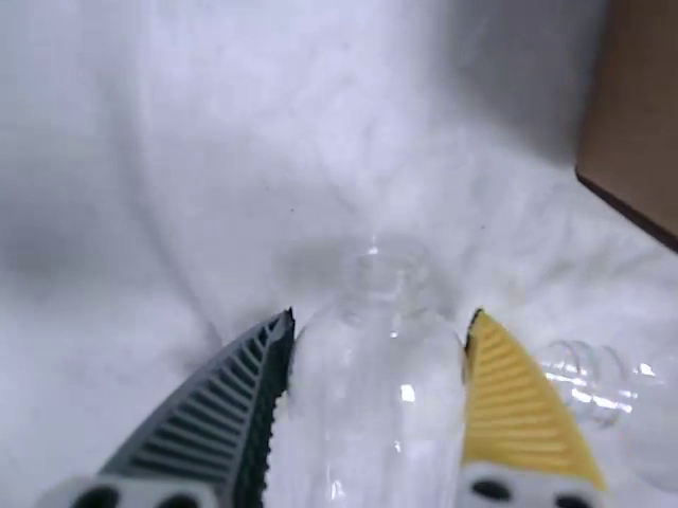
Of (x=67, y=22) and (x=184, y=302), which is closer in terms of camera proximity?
(x=67, y=22)

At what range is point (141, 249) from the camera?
0.120 meters

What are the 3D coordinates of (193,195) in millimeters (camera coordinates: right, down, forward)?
(-35, -15, 115)

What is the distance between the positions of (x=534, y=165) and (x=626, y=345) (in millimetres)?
60

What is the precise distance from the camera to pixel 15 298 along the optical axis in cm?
12.5

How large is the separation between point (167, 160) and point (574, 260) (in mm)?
104

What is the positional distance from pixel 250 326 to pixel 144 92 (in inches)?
2.47

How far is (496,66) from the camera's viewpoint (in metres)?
0.105

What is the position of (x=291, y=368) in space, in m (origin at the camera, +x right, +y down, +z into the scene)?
(-0.012, 0.027, 0.114)

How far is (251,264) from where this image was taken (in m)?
0.122

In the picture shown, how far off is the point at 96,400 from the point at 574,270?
137 millimetres

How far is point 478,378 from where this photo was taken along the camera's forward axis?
104mm

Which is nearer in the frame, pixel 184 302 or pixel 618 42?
pixel 618 42

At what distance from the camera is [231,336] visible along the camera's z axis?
0.428 feet

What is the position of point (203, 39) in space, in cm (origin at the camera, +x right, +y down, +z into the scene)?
(-2.9, -4.6, 10.2)

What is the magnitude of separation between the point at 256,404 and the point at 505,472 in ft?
0.157

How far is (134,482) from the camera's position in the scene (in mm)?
75

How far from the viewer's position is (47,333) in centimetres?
12.9

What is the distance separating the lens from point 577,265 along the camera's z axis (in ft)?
0.404

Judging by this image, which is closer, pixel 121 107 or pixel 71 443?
pixel 121 107

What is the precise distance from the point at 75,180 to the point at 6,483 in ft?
0.348
